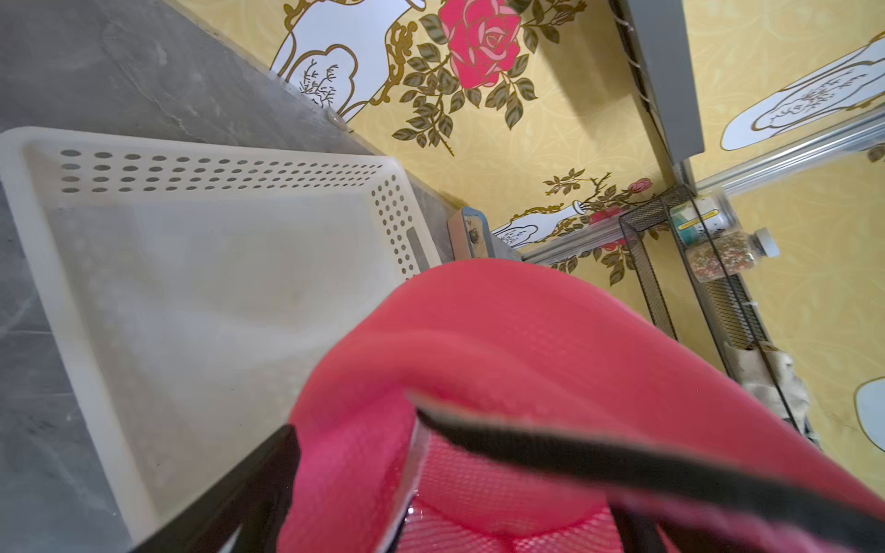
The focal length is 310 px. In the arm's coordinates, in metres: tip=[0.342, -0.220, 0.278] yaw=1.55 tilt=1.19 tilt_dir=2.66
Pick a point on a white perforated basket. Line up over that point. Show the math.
White perforated basket: at (210, 258)
Where the gripper would land: (198, 451)
Gap right in the image ≈ -0.041 m (as if seen from straight overhead; perspective puts the point's pixel right of the landing spot)
Gap up in the image ≈ 0.154 m
Image right, in the arm's axes = (cos(yaw), sin(yaw)) = (cos(1.55), sin(1.55)) = (0.021, 1.000)
Image up, in the arm's axes = (-sin(yaw), cos(yaw)) = (-1.000, 0.021)
Move = gap right * image right + gap up * image up = -0.041 * (0.021, 1.000) + 0.154 * (-1.000, 0.021) = (-0.155, -0.038) m
Target = tip + move = (0.342, -0.220) + (-0.155, -0.038) = (0.187, -0.258) m
Length of the move = sqrt((-0.155)^2 + (-0.038)^2) = 0.160 m
Lined up before moving (within 0.02 m)? 0.160 >= 0.02, so no
